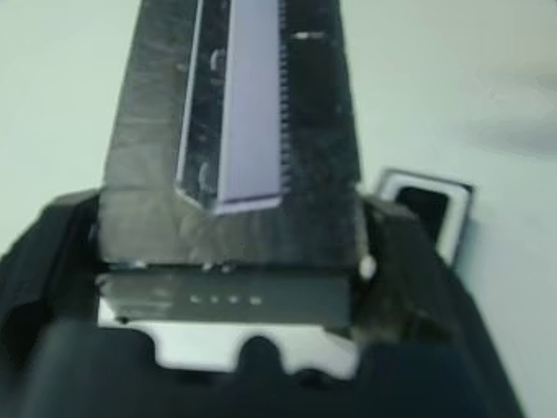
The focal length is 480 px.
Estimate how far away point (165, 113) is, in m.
0.112
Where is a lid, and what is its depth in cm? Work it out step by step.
Position in the image: (234, 97)
Endpoints: (120, 103), (350, 103)
Size in the image = 350 - 120 = 230 px
Actual size ~ 5.4 cm
Distance = focal length * actual size / size in the image = 480 * 5.4 / 230 = 11.3 cm
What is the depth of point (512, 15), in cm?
42.7
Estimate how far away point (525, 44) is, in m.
0.394
